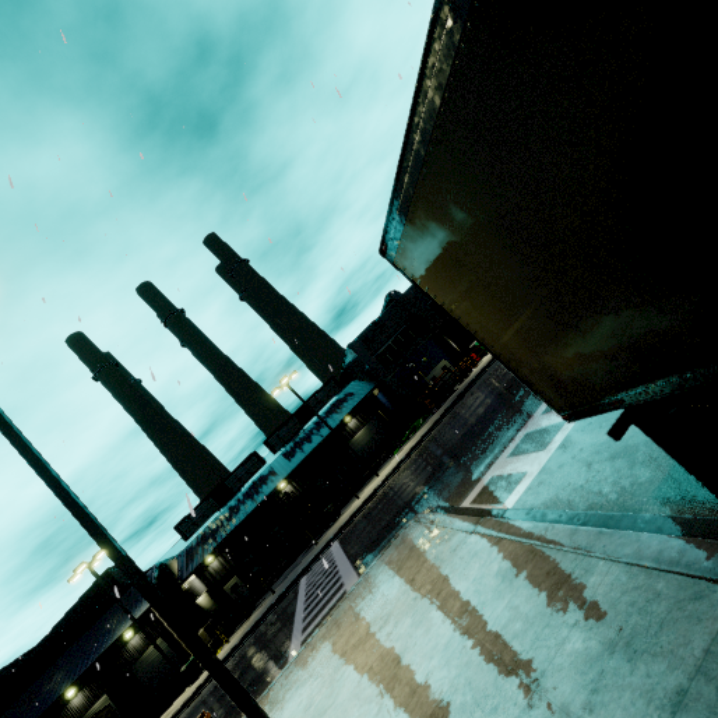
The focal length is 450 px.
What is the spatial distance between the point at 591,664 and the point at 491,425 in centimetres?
1176

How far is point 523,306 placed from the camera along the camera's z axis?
12.9 feet

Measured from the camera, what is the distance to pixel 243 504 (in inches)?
1656

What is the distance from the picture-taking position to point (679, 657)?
9.16 ft

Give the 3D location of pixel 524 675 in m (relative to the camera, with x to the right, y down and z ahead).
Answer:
(1.43, 2.71, 3.86)

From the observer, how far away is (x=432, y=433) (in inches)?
1099

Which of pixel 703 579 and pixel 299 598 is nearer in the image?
pixel 703 579

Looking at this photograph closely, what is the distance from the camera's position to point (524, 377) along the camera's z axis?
4.84m

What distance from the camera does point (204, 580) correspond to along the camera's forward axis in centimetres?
4302

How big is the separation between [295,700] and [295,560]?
31916 mm

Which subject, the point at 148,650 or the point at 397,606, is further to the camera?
the point at 148,650

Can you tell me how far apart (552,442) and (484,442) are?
518 centimetres

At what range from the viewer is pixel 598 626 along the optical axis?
357 cm

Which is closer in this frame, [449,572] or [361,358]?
[449,572]

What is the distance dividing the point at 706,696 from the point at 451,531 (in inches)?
246

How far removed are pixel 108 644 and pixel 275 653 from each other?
2284cm

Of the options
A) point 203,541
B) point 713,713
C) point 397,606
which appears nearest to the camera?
point 713,713

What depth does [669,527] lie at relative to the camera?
404 centimetres

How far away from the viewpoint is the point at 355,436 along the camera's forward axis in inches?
1913

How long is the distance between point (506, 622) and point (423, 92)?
5.02 meters

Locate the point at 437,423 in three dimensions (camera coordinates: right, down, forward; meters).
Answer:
(5.20, 4.22, 28.95)

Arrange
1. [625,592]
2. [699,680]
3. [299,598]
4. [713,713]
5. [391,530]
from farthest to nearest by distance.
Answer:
[299,598]
[391,530]
[625,592]
[699,680]
[713,713]

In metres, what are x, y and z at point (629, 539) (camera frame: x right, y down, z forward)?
(2.45, 1.63, 4.00)
